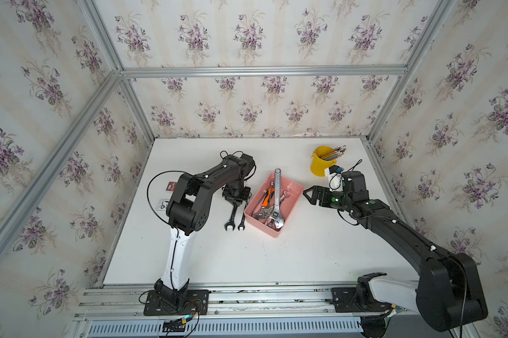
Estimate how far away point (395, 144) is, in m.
1.075
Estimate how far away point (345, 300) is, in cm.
74.5
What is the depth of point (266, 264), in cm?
83.1
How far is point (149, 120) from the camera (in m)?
1.169
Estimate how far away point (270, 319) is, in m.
0.727
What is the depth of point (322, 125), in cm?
122.5
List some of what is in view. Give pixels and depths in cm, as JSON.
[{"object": "small circuit board", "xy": [177, 325], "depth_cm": 72.2}, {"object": "colored pencils bunch", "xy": [335, 153], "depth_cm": 96.3}]
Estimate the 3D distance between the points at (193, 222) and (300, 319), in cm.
48.4
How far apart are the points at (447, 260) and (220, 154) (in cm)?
63.1
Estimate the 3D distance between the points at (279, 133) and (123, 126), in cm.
75.8
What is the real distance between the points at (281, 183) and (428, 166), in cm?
57.3
